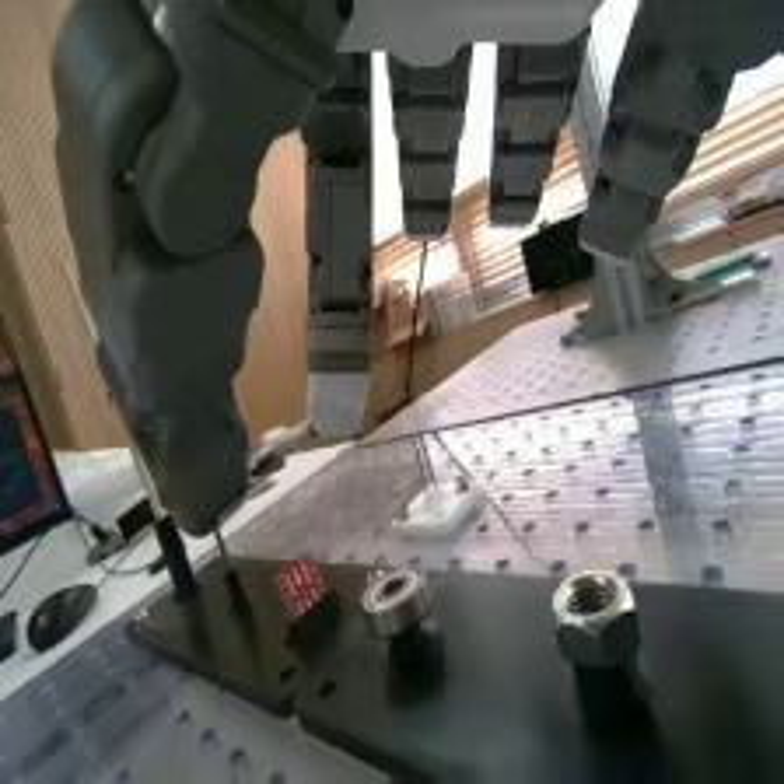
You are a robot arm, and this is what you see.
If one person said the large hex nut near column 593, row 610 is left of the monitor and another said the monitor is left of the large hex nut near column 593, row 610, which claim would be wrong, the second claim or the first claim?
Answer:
the first claim
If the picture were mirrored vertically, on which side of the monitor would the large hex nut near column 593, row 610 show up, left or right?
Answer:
right
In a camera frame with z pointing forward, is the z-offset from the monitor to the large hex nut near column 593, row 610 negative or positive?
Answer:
negative
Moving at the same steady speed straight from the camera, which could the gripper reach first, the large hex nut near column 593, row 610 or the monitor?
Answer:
the large hex nut
